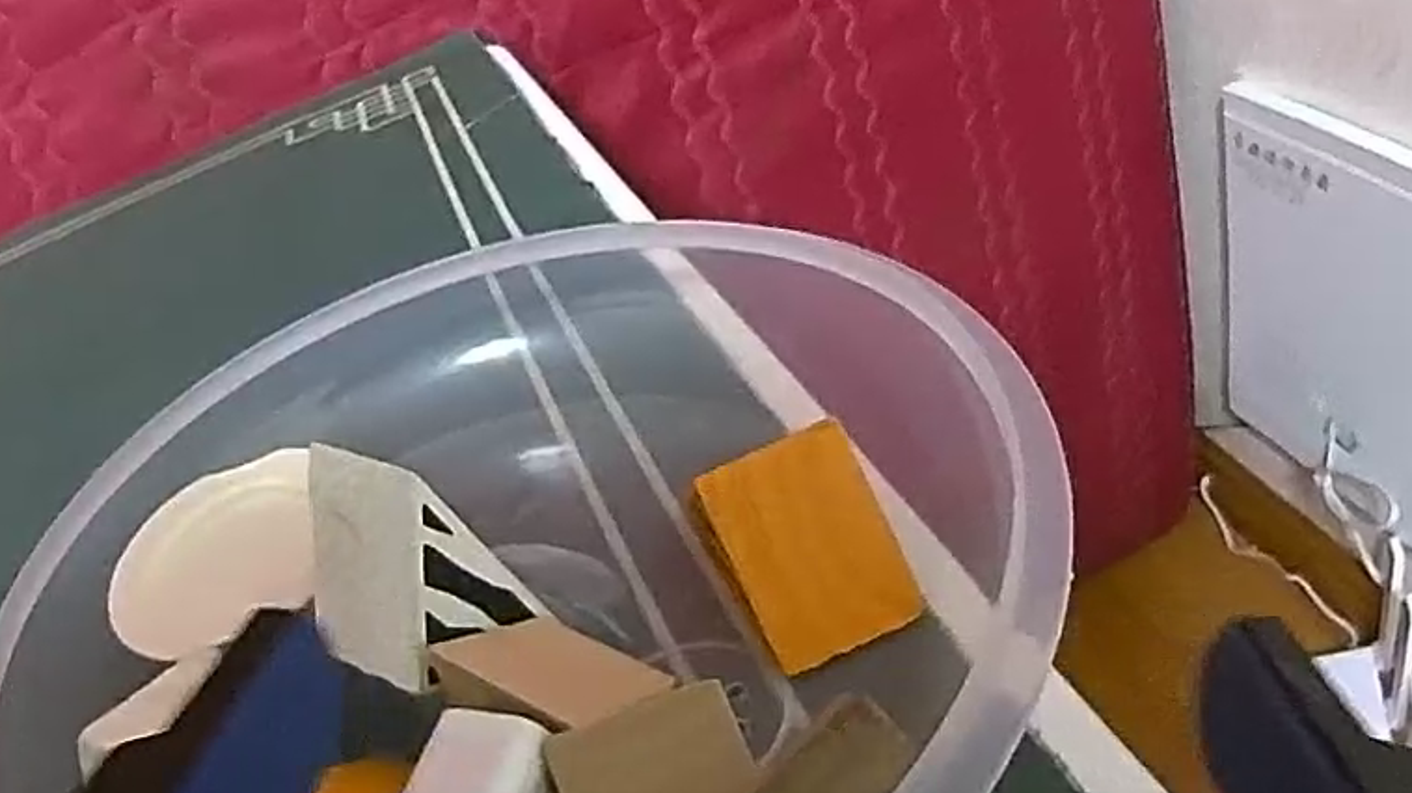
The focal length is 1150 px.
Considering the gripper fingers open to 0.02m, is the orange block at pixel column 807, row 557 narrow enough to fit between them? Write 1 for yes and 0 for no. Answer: 0
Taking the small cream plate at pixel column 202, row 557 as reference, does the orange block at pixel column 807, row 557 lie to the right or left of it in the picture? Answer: right
